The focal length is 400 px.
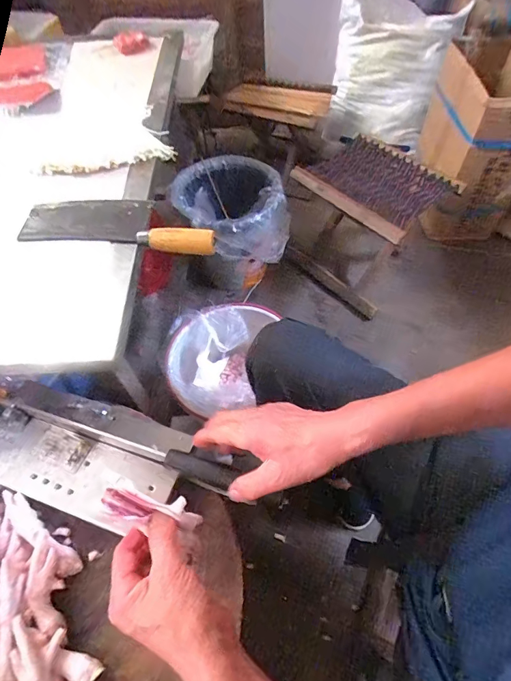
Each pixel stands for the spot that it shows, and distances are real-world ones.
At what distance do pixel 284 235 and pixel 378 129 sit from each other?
62.0 cm

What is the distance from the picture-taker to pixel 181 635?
280mm

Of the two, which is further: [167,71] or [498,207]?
[498,207]

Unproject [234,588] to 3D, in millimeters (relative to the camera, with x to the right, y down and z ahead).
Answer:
(-23, 274, 438)

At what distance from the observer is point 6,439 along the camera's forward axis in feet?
1.62

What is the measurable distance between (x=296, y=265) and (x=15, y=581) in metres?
0.89

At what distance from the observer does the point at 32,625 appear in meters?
0.41

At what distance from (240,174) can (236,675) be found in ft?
3.13

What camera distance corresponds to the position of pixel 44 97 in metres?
0.70

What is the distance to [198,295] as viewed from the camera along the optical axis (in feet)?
3.68

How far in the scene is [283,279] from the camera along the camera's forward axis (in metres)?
1.11

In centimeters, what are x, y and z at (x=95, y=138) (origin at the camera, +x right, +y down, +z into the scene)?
(-24.8, -31.4, 61.7)

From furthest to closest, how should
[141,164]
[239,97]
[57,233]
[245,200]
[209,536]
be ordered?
[239,97]
[245,200]
[141,164]
[57,233]
[209,536]

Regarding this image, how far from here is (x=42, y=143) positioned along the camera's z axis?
0.61 m

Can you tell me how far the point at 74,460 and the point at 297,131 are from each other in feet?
3.66

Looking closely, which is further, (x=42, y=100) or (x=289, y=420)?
(x=42, y=100)

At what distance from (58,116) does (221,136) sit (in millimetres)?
797

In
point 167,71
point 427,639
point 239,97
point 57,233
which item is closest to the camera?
point 427,639

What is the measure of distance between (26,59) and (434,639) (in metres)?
1.11

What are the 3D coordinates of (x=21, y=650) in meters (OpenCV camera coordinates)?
(-0.226, 0.299, 0.382)

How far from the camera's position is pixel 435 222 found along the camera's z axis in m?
1.06

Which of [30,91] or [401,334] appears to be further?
[401,334]

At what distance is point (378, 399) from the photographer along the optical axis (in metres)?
0.36
